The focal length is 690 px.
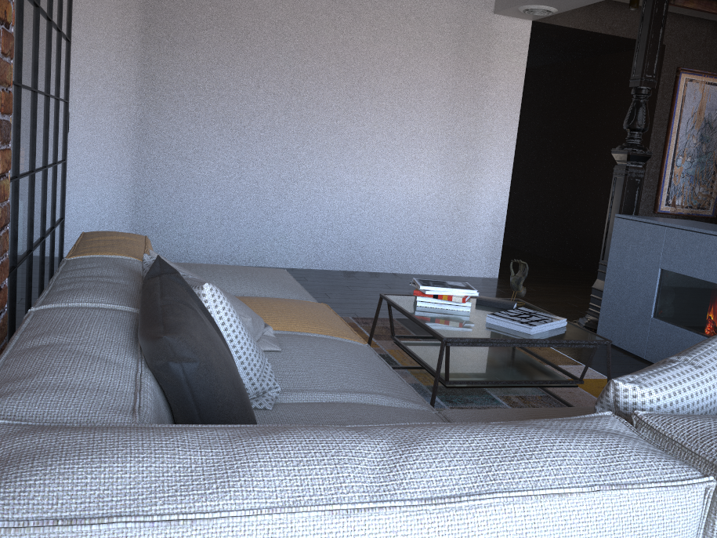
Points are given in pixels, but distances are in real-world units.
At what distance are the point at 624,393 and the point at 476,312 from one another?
1821 millimetres

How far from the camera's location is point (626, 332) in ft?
14.2

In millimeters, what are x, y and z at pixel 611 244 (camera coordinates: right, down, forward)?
(1653, -161, 4505)

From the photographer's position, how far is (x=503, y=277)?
6817mm

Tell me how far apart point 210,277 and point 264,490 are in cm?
258

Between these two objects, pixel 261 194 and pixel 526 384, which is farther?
pixel 261 194

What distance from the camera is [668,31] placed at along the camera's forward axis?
6760mm

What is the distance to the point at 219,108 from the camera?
18.7 feet

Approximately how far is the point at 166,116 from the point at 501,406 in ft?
12.5

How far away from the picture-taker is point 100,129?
5.48 meters

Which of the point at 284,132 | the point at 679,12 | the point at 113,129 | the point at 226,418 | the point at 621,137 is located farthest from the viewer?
the point at 621,137

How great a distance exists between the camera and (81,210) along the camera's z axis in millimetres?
5560

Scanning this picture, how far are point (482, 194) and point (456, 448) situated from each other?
5.69 metres

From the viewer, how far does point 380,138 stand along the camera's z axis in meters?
6.14

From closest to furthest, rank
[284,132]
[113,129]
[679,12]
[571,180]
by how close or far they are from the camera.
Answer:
[113,129] → [284,132] → [679,12] → [571,180]

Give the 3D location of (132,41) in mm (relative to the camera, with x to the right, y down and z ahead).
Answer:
(-1764, -1768, 5430)

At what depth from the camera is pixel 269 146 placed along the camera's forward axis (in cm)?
588

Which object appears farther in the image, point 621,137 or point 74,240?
point 621,137

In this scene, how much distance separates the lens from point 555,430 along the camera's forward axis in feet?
3.61

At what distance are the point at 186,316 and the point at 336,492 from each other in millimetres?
664

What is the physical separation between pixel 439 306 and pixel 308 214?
3.13m

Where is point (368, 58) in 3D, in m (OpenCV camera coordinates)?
(0.09, -1.82, 5.98)

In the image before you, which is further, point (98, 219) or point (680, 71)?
point (680, 71)
